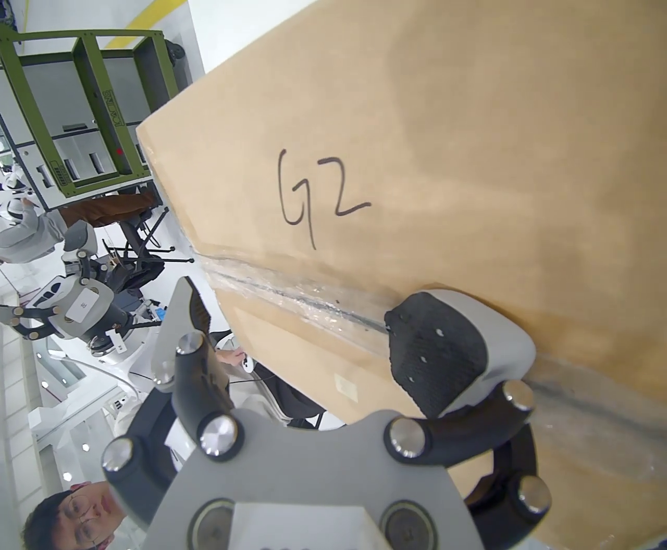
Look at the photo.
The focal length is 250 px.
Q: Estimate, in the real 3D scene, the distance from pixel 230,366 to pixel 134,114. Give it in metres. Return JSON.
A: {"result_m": 1.5}
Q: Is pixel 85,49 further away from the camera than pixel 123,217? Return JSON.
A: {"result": false}
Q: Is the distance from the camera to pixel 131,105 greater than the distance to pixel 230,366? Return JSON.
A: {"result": true}
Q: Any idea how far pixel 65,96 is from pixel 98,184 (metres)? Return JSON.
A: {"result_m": 0.5}
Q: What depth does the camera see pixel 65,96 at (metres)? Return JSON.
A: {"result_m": 1.2}
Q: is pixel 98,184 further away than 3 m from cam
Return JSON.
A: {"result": false}
